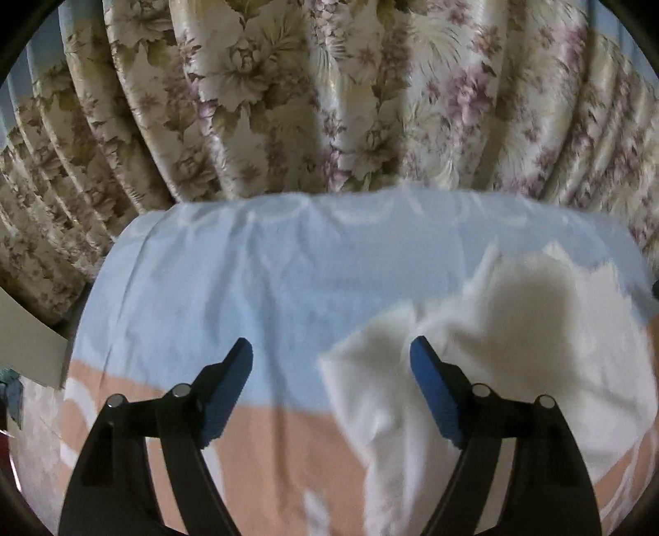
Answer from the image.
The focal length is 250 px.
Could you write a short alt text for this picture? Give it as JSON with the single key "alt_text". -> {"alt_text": "A crumpled white cloth on a blue and orange covered surface, with a floral curtain behind it and two black gripper jaws in front"}
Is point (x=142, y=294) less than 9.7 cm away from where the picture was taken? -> No.
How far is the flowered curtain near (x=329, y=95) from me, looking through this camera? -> 36 cm.
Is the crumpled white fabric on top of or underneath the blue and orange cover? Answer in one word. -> On
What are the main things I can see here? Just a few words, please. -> Floral curtain, white cloth, patterned bedding-like cover, gripper jaws
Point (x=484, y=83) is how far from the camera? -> 25 cm.
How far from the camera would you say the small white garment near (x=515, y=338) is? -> 18 cm.
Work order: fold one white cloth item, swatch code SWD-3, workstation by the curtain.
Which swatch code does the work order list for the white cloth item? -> The work order lists swatch code SWD-3.
